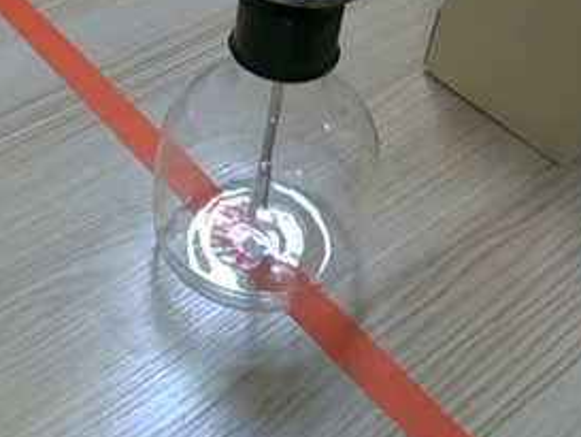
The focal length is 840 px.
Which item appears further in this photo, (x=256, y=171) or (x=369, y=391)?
(x=369, y=391)

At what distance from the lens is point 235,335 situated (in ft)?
1.164

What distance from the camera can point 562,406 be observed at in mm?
353

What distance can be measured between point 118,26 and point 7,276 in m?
0.181

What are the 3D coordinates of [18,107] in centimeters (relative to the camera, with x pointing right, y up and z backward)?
(-14.3, 5.8, -42.6)

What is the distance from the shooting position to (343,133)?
1.050ft

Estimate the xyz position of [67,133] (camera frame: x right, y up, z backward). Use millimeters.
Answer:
(-114, 44, -419)

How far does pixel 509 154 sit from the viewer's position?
444mm

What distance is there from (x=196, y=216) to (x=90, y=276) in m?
0.066

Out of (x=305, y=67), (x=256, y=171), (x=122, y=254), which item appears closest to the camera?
(x=305, y=67)

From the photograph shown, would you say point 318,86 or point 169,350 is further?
point 169,350

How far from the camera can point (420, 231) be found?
40.5 centimetres

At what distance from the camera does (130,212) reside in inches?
15.36

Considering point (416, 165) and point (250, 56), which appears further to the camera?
point (416, 165)

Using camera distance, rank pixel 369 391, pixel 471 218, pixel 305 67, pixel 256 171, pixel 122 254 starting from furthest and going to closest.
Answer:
1. pixel 471 218
2. pixel 122 254
3. pixel 369 391
4. pixel 256 171
5. pixel 305 67

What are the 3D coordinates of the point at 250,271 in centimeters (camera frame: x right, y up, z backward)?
(-1.7, -2.2, -34.6)

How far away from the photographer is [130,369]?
339 millimetres

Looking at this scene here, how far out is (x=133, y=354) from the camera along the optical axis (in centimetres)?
34.3

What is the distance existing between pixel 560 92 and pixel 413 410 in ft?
0.583

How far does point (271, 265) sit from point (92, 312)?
0.080 m

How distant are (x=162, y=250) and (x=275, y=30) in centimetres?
12.8

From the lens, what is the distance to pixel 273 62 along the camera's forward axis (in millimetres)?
287

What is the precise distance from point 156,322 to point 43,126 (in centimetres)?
13.2
